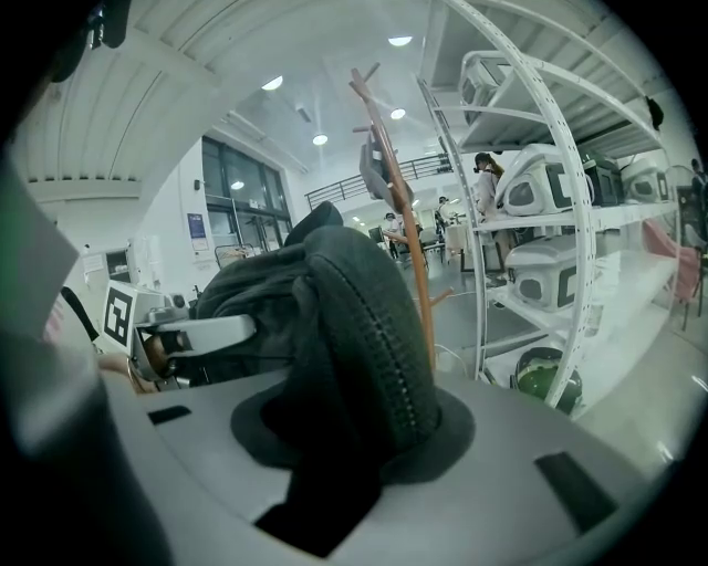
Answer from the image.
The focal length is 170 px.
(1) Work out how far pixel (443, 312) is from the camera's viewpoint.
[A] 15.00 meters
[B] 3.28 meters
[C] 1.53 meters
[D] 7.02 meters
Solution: [C] 1.53 meters
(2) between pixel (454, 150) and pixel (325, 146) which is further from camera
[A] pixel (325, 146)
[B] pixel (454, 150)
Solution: [A] pixel (325, 146)
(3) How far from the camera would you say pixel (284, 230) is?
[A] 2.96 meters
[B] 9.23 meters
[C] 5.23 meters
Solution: [C] 5.23 meters
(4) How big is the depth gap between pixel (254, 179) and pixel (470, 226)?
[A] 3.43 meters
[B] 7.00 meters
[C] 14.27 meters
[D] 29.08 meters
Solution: [A] 3.43 meters
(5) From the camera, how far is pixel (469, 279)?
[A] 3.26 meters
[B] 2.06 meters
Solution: [B] 2.06 meters
